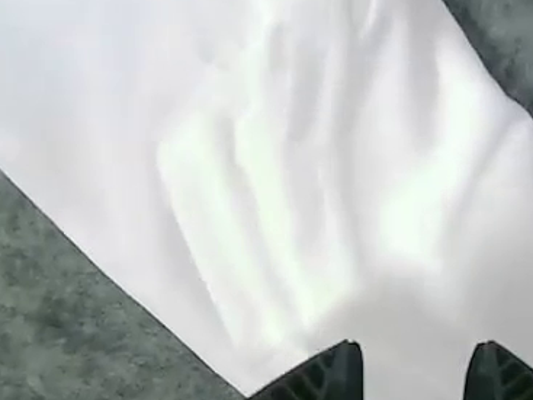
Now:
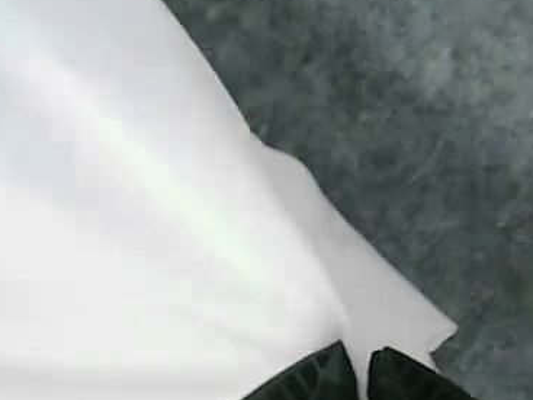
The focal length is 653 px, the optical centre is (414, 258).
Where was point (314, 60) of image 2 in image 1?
out of view
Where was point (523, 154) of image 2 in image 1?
out of view
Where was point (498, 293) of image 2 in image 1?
out of view
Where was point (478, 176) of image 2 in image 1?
out of view
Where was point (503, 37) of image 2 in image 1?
out of view
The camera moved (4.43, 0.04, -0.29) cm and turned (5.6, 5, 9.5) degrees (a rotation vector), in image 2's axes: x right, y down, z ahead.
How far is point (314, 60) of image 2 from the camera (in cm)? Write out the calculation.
Match in image 1: out of view, so can't triangulate
Depth ≈ 18.6 cm
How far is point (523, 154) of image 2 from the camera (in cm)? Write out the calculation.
Match in image 1: out of view, so can't triangulate
Depth ≈ 20.5 cm
